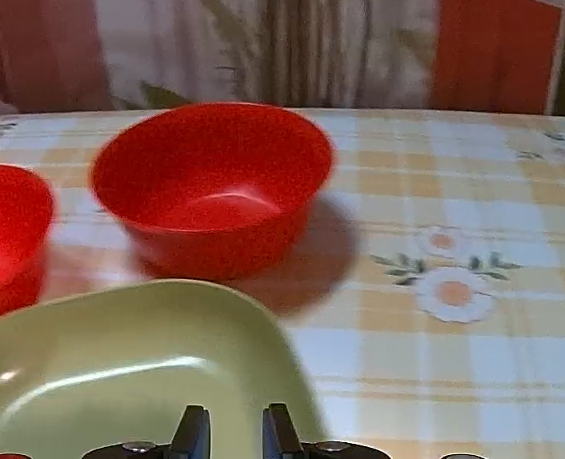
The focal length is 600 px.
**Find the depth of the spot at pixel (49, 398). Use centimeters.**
23.1

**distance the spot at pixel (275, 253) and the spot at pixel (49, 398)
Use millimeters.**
124

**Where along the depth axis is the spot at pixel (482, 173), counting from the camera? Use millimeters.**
370

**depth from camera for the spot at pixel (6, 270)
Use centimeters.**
29.6

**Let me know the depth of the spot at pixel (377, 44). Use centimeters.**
47.4

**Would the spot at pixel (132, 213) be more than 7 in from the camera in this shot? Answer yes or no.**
yes

